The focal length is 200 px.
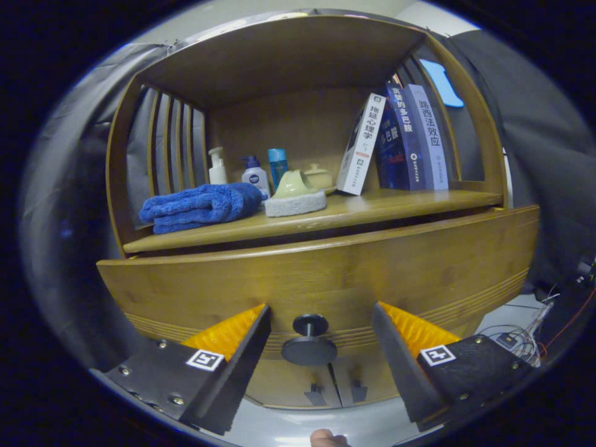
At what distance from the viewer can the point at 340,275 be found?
5.42 inches

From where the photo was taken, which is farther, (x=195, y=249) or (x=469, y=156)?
(x=469, y=156)

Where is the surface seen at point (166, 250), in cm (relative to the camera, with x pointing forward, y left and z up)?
(21.2, 16.5, -3.5)

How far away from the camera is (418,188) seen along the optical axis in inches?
12.78

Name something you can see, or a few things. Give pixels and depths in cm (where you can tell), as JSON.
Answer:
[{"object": "drawer knob", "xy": [309, 340]}, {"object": "countertop", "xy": [391, 208], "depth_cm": 18.4}, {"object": "blue towel", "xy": [202, 206], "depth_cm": 25.0}, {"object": "sponge", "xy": [297, 202], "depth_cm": 21.9}]

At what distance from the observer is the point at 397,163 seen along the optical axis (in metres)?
0.363

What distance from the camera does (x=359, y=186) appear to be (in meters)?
0.352

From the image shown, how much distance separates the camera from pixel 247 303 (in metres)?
0.148

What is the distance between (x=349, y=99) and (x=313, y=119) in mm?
135

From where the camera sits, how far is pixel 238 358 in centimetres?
7.5

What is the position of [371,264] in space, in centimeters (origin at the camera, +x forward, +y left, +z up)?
(13.5, -5.2, -3.3)

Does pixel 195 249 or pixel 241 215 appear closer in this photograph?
pixel 195 249

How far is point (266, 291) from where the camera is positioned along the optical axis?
144mm

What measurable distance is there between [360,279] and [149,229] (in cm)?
33.3

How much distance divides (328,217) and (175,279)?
0.157 m

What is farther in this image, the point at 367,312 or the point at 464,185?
the point at 464,185

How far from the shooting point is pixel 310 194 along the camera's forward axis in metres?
0.226

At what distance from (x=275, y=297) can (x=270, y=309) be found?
15 mm
